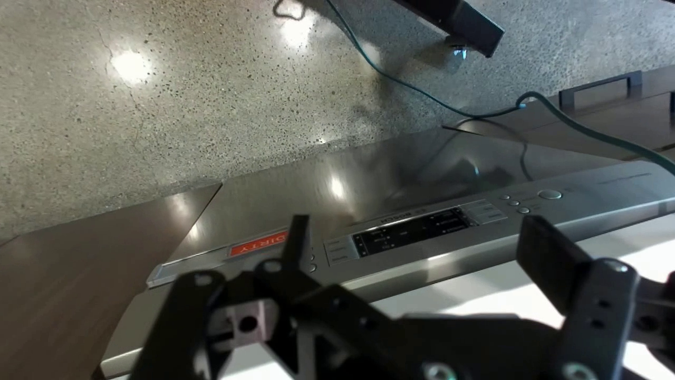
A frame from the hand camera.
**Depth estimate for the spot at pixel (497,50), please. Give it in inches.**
About 43.6 in

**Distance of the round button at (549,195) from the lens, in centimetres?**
About 40.1 cm

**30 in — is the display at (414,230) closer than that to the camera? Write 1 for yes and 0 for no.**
1

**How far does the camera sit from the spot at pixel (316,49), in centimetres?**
About 103.9 cm

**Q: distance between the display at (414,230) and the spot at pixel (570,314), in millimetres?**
About 300 mm

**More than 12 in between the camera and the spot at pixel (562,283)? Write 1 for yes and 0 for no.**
0

